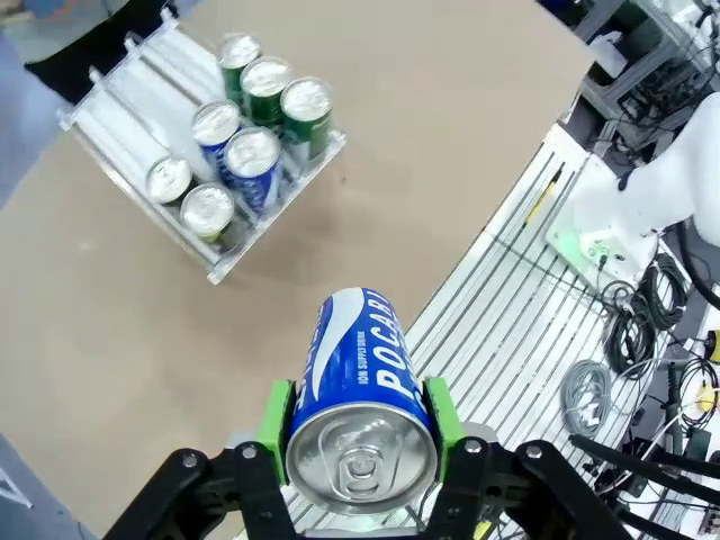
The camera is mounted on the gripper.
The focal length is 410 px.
Question: Tell me whether the can near (358, 371) is closer to the camera than the surface at (416, 208). Answer yes or no.
Answer: Yes.

Question: Tell me whether the dispenser near (129, 108) is closer to the camera than the surface at (539, 266). Answer yes or no.
Answer: Yes.

Question: Tell me whether the surface at (246, 318) is closer to the camera than the surface at (190, 195). Answer yes or no.
Answer: No.

Question: does the surface at (276, 200) exceed 22 cm in distance from the camera
Answer yes or no.
Answer: Yes.

